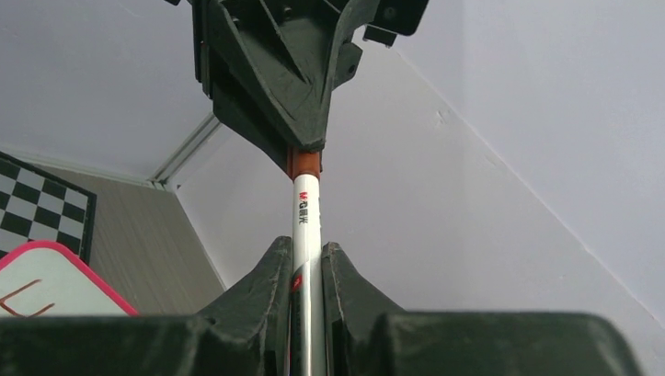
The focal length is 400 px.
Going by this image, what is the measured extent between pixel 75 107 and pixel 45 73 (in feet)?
0.288

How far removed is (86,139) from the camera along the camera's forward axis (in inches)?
30.87

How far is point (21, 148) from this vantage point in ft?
2.331

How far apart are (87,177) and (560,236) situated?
86.1cm

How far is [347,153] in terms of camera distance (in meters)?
0.822

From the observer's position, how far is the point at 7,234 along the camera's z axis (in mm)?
506

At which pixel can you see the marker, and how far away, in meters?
[305, 218], 0.141 meters

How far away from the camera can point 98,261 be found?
627 millimetres

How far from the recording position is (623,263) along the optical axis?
0.603 metres

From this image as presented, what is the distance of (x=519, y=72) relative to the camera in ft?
2.343

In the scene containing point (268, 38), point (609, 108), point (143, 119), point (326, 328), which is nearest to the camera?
point (326, 328)

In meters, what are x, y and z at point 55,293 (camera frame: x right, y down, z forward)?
(-0.211, 0.081, 0.289)

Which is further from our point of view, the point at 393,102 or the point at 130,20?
the point at 393,102

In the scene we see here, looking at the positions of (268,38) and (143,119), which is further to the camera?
(143,119)

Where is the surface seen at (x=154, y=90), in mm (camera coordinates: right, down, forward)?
(-360, -196, 792)

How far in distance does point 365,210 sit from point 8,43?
64.1cm

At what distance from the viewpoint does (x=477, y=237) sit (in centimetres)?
69.2

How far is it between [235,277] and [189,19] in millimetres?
532
